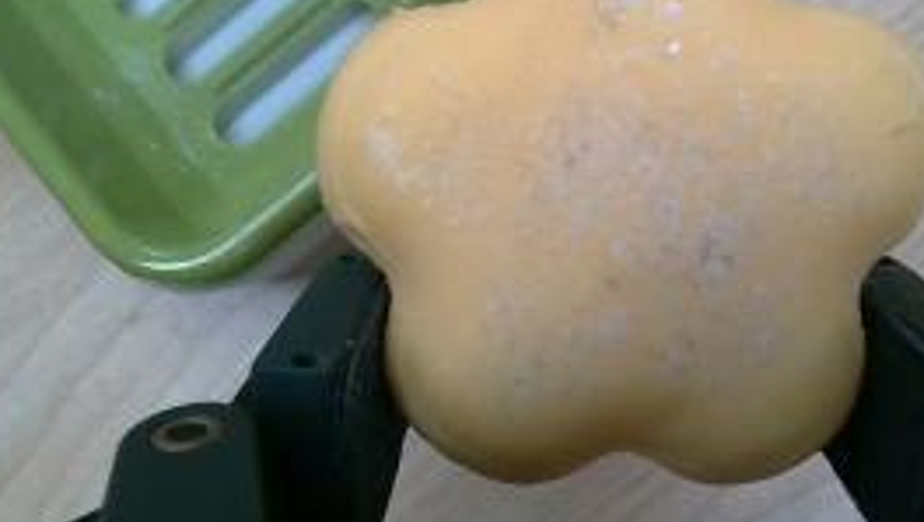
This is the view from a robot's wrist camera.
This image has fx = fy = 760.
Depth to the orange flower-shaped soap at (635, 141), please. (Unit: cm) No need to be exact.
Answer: 7
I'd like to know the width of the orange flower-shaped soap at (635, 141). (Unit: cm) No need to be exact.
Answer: 6
